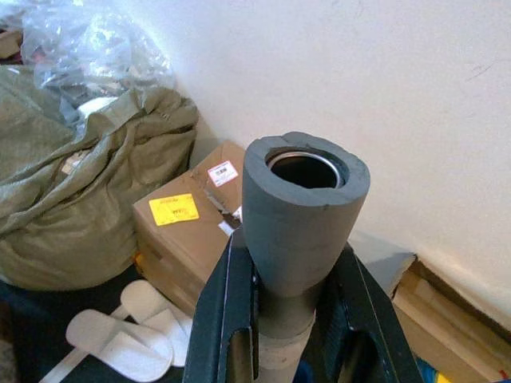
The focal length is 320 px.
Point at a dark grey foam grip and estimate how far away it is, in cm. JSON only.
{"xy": [297, 227], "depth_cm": 6.1}
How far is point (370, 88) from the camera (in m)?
0.546
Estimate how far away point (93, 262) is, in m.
0.743
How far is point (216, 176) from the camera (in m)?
0.790
